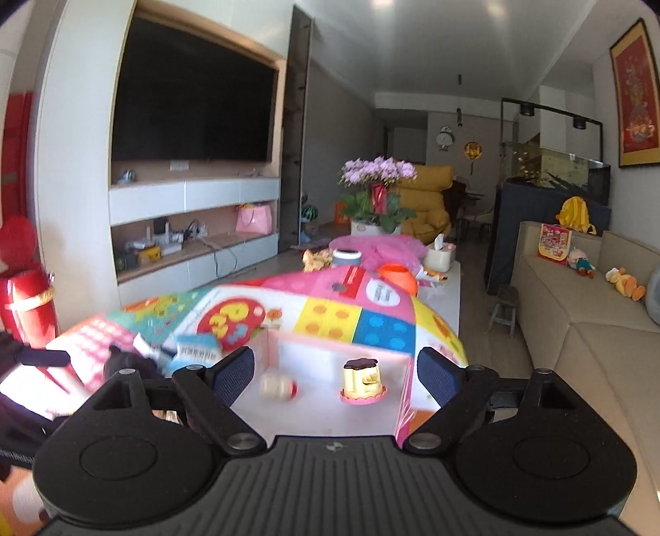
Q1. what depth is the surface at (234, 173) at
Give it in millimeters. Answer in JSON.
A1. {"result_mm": 2368}

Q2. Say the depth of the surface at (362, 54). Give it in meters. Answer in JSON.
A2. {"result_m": 3.583}

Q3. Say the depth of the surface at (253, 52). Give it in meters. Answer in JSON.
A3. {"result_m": 2.084}

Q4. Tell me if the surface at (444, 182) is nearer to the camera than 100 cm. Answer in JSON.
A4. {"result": false}

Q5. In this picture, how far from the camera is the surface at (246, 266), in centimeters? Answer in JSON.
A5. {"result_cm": 248.9}

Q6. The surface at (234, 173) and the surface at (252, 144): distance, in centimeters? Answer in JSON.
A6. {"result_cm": 31.9}

